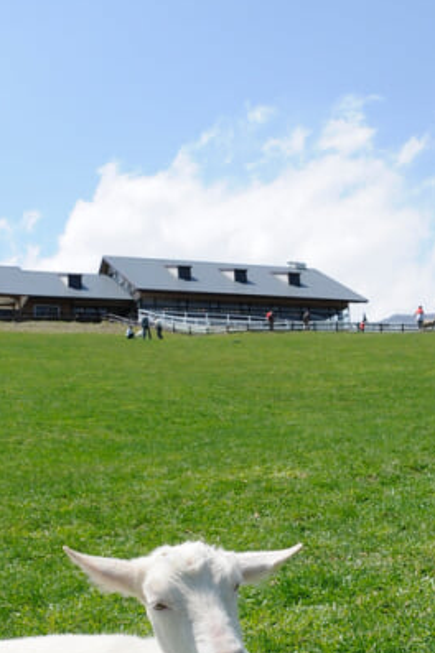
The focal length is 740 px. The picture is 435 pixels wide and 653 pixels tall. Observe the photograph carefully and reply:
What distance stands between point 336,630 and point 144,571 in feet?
8.82

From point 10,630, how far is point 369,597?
3334 millimetres

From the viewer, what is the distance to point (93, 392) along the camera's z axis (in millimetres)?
26077

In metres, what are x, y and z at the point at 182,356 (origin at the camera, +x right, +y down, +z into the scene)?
(-1.98, 1.77, 41.97)

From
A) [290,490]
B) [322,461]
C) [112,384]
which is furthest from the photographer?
[112,384]

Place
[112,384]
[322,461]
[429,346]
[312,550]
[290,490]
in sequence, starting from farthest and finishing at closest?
[429,346] → [112,384] → [322,461] → [290,490] → [312,550]

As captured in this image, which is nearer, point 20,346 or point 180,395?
point 180,395

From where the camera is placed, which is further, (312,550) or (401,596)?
(312,550)

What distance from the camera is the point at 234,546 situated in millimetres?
8742

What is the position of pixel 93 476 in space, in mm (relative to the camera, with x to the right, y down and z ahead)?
(-2342, 2850, 13872)

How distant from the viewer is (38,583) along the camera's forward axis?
803cm

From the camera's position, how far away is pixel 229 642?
346cm

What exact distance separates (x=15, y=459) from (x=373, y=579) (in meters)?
10.1

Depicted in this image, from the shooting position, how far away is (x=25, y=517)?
11.1 meters

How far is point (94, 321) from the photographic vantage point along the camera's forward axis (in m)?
77.5

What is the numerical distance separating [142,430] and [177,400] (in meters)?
5.28

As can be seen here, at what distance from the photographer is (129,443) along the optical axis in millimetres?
17119

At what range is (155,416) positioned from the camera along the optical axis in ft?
68.1

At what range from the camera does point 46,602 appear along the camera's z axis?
24.3 ft

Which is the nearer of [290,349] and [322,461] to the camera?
[322,461]

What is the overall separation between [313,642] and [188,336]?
55831 mm

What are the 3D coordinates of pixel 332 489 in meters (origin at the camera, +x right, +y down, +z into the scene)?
(1.83, 2.62, 11.64)

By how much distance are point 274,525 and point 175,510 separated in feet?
6.11
